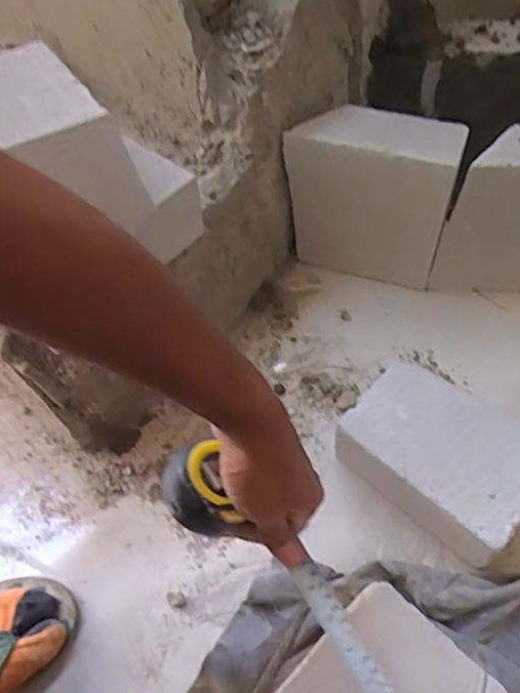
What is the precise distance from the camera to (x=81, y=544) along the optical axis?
1.964 feet

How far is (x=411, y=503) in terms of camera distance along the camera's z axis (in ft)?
1.919

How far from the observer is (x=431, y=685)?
0.424m

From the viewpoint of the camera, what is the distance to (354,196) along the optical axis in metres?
0.697

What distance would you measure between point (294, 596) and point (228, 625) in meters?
0.073

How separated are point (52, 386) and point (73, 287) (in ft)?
1.042

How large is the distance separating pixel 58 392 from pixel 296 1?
0.458 m

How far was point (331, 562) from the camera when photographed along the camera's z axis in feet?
1.876

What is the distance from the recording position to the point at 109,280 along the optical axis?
0.283 m

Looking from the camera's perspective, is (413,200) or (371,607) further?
(413,200)

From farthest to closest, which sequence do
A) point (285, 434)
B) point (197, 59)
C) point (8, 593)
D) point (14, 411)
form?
point (14, 411)
point (197, 59)
point (8, 593)
point (285, 434)

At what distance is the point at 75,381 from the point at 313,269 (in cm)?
36.8

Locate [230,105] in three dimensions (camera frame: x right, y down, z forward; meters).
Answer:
(-0.032, -0.263, 0.649)

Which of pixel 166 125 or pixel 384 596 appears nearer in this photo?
pixel 384 596

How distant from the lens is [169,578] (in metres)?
0.567

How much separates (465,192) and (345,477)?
1.125 ft

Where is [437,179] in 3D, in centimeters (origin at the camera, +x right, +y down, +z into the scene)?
(19.4, -18.0, 62.6)

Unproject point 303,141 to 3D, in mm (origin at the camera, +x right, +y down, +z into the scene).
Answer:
(49, -226, 650)

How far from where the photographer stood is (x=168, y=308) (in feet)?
1.040

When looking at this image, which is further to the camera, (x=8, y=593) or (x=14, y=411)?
(x=14, y=411)

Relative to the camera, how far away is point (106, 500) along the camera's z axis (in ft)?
2.055

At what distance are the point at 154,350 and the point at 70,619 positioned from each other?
1.186 ft

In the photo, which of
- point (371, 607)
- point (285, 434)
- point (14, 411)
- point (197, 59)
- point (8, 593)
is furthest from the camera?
point (14, 411)
